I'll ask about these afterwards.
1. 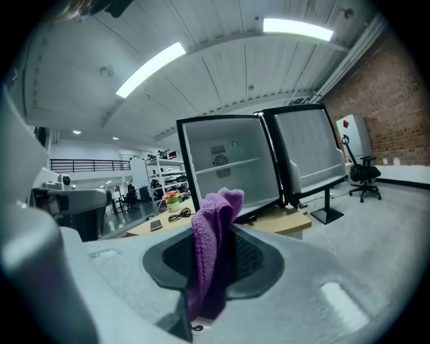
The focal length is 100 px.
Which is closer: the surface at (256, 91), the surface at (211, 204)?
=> The surface at (211, 204).
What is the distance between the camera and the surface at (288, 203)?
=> ~446 millimeters.
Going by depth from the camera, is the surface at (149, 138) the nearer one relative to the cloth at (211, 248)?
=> No.
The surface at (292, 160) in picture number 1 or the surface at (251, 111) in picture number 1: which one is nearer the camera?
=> The surface at (292, 160) in picture number 1.
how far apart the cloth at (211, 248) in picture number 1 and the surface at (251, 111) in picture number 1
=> ~3728 millimeters.
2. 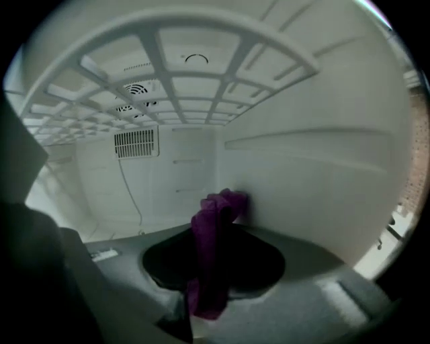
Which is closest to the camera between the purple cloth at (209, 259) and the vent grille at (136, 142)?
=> The purple cloth.
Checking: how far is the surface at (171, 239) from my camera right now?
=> ~62 millimeters.
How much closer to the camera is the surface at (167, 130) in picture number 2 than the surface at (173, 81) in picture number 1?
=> 1274 millimeters.
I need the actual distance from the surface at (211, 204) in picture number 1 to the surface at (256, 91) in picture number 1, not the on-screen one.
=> ~3189 millimeters.
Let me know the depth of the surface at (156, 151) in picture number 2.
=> ~170 millimeters.
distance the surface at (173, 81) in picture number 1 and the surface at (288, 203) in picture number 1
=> ~2393 millimeters.
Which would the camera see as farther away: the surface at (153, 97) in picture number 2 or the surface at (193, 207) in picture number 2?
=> The surface at (193, 207) in picture number 2.
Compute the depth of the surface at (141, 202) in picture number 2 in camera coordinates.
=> ~182 millimeters.
